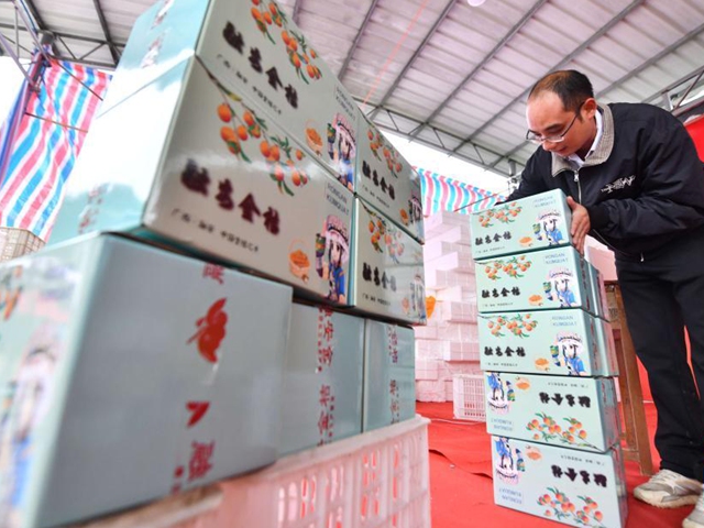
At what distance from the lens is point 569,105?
114 centimetres

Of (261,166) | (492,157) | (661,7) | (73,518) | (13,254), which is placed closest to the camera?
(73,518)

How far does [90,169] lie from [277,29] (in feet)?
1.18

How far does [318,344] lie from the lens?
594mm

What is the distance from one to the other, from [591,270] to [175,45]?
1405 mm

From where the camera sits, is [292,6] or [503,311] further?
[292,6]

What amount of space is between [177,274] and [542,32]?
16.4 ft

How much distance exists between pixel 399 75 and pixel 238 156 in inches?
204

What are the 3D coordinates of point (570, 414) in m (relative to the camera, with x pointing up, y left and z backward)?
(-0.44, -0.64, -1.11)

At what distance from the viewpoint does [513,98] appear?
5.14m

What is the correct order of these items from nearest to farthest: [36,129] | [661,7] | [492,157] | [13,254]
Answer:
1. [13,254]
2. [36,129]
3. [661,7]
4. [492,157]

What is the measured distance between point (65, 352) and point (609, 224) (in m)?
1.32

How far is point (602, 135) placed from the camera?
1.19 m

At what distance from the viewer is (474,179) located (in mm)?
7035

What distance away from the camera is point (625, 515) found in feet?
3.55

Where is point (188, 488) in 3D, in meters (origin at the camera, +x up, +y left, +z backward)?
(-0.21, 0.16, -0.35)

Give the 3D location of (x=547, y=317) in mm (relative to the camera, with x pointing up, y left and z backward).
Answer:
(-168, -611, -1190)

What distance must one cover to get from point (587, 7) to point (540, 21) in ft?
1.36

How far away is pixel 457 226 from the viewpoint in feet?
12.5

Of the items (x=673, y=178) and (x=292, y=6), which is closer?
(x=673, y=178)

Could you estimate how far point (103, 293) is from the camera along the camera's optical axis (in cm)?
30

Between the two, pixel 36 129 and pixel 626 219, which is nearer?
pixel 626 219

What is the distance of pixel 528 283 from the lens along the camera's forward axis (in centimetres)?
125
